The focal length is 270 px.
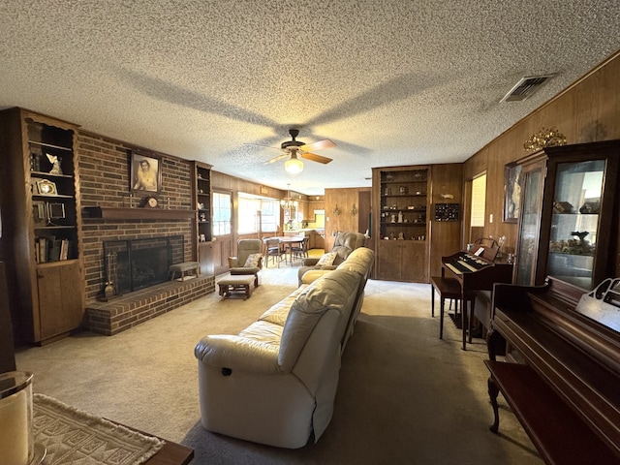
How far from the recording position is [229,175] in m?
6.61

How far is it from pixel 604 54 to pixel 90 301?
17.4 ft

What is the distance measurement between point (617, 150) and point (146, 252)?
504cm

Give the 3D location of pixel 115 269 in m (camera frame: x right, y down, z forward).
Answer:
(-2.62, 0.50, 3.59)

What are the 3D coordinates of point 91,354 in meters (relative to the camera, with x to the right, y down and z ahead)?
(-2.17, 1.21, 2.65)

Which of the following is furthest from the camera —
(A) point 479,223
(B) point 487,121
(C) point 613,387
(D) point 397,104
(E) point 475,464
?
(A) point 479,223

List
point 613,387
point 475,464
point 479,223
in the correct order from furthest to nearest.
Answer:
point 479,223
point 475,464
point 613,387

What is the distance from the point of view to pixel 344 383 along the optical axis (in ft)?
7.18

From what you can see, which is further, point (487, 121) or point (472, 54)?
point (487, 121)

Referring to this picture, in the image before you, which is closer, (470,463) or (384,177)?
(470,463)

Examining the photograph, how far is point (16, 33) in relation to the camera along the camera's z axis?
1507mm

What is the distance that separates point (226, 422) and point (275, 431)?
1.07 feet

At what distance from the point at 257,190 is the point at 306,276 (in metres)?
4.98

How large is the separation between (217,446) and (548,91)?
358 cm

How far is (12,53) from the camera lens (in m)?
1.69

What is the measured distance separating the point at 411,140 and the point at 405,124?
2.34ft

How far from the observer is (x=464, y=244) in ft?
16.1

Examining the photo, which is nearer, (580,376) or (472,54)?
(580,376)

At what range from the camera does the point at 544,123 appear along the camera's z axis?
8.14 feet

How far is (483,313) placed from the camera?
286 centimetres

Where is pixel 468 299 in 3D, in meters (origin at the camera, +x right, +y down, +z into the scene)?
(1.67, 0.71, 2.80)

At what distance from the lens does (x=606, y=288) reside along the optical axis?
1.46 metres

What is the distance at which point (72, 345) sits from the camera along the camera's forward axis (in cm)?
283
